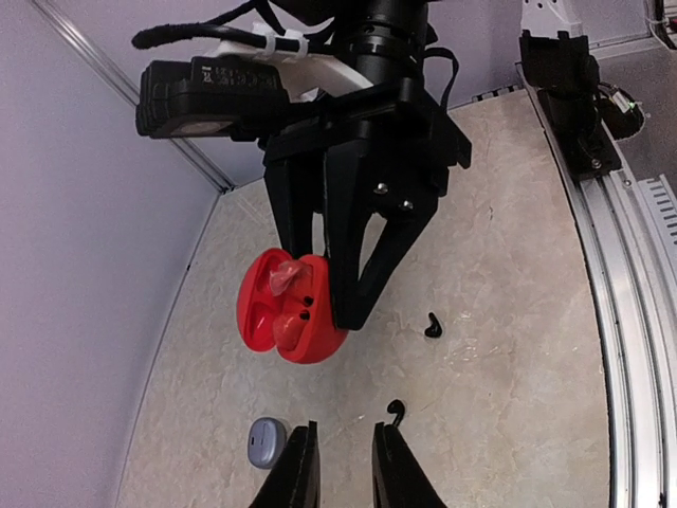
Between pixel <585, 422> and pixel <473, 124>, the greater distance from the camera belongs to pixel <473, 124>.
The distance from pixel <585, 422> to pixel <650, 329> is 105 mm.
Pixel <322, 437> appears at a camera distance of 381 mm.
